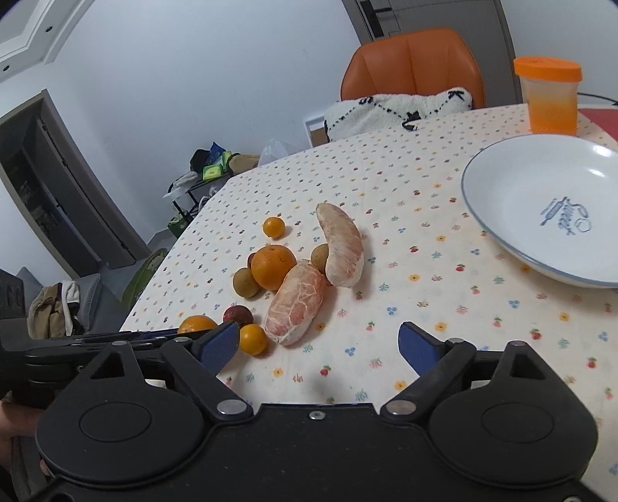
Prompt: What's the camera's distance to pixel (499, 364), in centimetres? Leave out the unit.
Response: 6.8

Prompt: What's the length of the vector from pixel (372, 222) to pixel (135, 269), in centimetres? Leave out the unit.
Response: 288.7

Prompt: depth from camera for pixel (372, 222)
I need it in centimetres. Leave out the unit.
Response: 28.9

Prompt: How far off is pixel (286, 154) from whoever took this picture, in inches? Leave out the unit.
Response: 63.2

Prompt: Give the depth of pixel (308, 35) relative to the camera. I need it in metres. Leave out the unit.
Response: 1.290

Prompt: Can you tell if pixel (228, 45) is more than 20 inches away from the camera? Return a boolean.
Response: True

